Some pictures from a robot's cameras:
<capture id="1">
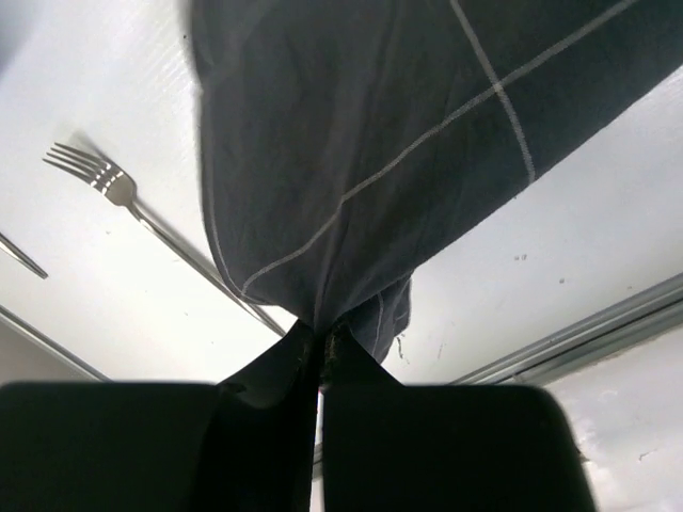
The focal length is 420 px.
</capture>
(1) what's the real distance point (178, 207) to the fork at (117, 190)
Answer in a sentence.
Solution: The segment joining point (178, 207) and the fork at (117, 190) has a length of 0.045 metres.
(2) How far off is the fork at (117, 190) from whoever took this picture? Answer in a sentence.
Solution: Along the camera's viewing axis, the fork at (117, 190) is 0.305 metres out.
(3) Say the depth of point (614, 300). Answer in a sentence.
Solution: The distance between the lens and point (614, 300) is 0.326 metres.
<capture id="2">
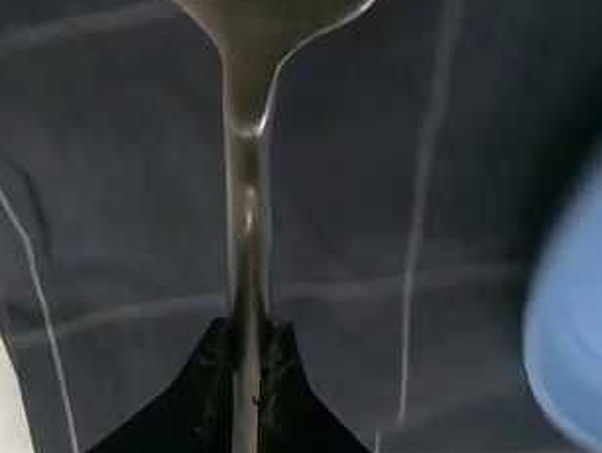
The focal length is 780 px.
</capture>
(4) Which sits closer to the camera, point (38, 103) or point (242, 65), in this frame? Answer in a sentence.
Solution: Comparing how far point (38, 103) and point (242, 65) are from the camera, the nearer is point (242, 65).
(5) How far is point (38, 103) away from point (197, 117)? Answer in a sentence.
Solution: Taking depth into account, point (38, 103) and point (197, 117) are 0.032 metres apart.
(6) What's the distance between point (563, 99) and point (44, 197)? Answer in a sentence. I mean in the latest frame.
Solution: The vector from point (563, 99) to point (44, 197) has a length of 0.114 metres.
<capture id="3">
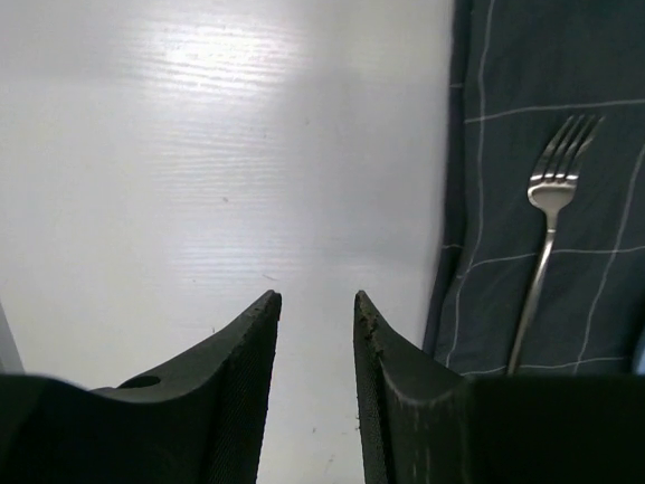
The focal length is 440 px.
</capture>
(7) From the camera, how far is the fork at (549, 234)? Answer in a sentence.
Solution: The camera's distance to the fork at (549, 234) comes out to 0.253 metres.
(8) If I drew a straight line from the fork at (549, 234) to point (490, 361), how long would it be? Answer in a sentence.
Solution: The distance from the fork at (549, 234) to point (490, 361) is 0.099 metres.
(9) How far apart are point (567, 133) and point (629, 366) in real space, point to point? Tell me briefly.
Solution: Straight-line distance, point (567, 133) to point (629, 366): 0.184 metres.
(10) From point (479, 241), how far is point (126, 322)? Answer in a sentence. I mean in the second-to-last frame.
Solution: The direct distance between point (479, 241) and point (126, 322) works out to 0.095 metres.
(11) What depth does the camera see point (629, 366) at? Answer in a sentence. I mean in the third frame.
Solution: In camera coordinates, point (629, 366) has a depth of 0.301 metres.
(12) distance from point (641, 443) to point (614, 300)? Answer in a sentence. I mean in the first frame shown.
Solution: The segment joining point (641, 443) and point (614, 300) has a length of 0.184 metres.
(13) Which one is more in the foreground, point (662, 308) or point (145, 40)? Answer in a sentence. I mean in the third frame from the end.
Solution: When point (662, 308) and point (145, 40) are compared by distance to the camera, the closer is point (145, 40).
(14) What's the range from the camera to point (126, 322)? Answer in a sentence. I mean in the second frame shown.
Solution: The camera is separated from point (126, 322) by 0.206 metres.
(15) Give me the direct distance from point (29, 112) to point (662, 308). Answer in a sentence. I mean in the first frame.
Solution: distance from point (29, 112) to point (662, 308) is roughly 0.484 metres
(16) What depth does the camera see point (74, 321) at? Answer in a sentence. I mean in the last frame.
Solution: In camera coordinates, point (74, 321) has a depth of 0.290 metres.
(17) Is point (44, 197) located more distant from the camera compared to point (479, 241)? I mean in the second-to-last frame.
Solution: No
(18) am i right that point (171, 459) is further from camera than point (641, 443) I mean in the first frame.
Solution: No
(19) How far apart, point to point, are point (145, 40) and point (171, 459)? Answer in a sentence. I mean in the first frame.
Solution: A string stretched from point (145, 40) to point (171, 459) would measure 0.284 metres.
